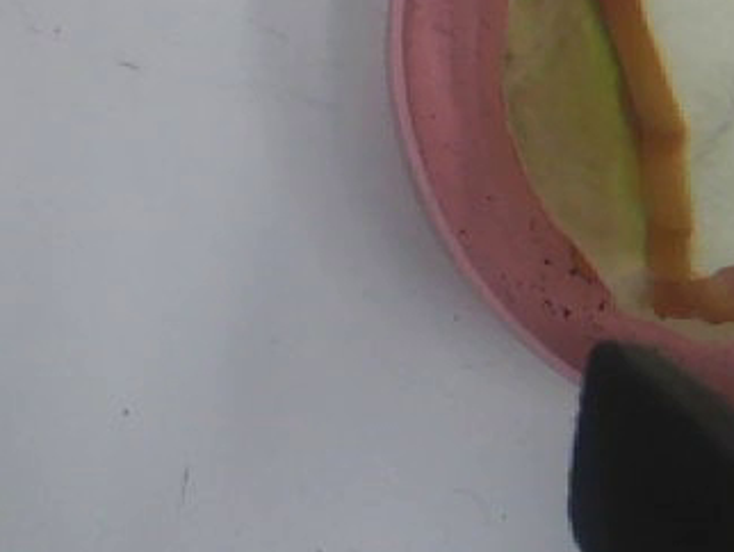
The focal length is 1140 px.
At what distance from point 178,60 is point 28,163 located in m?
0.05

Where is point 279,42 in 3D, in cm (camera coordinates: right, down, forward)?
(-2.6, -6.9, 33.3)

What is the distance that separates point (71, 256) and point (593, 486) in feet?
0.74

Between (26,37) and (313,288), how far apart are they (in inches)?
4.38

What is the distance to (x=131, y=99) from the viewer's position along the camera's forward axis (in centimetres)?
32.4

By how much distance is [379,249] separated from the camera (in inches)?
13.40

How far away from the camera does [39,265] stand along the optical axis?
1.046 feet

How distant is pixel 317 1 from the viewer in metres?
0.34

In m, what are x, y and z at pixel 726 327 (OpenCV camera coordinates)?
(0.103, 0.014, 0.349)

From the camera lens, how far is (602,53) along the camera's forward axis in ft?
1.07

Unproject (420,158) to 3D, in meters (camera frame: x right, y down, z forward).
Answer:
(0.015, -0.033, 0.321)

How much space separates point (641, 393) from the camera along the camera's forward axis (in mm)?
110

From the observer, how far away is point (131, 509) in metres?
0.33

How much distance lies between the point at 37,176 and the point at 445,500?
0.15 meters

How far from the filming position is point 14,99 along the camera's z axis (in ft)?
1.04

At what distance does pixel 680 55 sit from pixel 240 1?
4.89 inches

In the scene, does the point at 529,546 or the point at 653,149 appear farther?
the point at 529,546

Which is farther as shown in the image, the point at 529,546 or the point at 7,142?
the point at 529,546

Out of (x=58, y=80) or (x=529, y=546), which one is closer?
(x=58, y=80)

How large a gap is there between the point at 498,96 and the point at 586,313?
0.225 ft

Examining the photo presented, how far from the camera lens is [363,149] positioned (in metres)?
0.34
